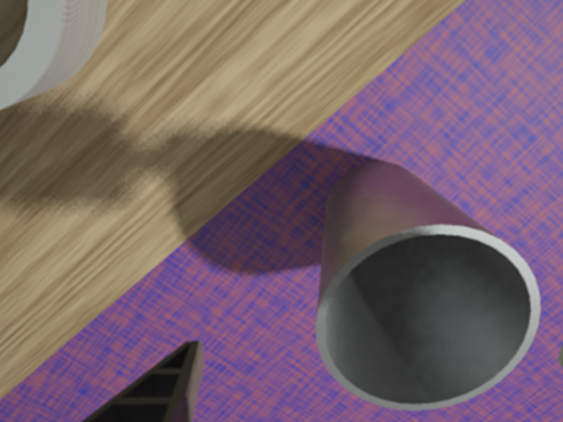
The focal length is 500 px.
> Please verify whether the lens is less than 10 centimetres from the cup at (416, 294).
No.
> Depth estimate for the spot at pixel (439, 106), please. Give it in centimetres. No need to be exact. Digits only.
24
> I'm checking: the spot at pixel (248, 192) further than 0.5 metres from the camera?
No.
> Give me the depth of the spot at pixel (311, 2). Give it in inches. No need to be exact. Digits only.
9
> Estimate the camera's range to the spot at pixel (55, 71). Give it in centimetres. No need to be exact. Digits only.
20
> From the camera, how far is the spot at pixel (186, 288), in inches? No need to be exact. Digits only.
11
